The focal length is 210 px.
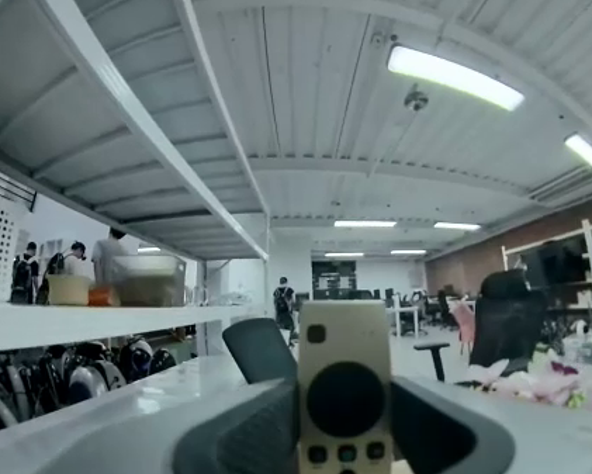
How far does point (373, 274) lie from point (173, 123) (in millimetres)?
4659

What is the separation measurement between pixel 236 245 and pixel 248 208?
566 mm

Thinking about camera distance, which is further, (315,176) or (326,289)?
(326,289)

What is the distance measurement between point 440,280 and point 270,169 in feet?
15.395

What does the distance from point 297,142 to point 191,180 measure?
2.132 meters

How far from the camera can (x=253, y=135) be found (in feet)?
8.040

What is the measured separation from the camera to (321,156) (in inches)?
109.75

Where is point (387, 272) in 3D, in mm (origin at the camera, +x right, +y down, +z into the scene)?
(2168, 808, 4678)

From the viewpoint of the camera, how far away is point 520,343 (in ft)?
1.956

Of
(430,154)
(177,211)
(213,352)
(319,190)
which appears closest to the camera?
(177,211)

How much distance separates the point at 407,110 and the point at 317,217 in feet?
9.544

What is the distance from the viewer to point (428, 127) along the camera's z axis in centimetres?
204.1

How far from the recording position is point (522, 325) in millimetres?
627

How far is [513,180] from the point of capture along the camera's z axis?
248.8cm

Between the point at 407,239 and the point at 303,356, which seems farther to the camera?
the point at 407,239

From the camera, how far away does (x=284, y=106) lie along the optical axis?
6.716ft

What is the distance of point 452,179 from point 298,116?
91.62 inches

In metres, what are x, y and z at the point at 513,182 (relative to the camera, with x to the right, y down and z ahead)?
(3.666, -1.161, 2.517)

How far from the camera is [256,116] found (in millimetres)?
2172

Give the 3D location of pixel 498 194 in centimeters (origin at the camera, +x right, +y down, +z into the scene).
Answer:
(349.3, -92.3, 274.3)

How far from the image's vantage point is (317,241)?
194.83 inches

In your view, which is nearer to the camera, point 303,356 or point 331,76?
point 303,356

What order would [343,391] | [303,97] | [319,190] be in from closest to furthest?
[343,391] < [303,97] < [319,190]
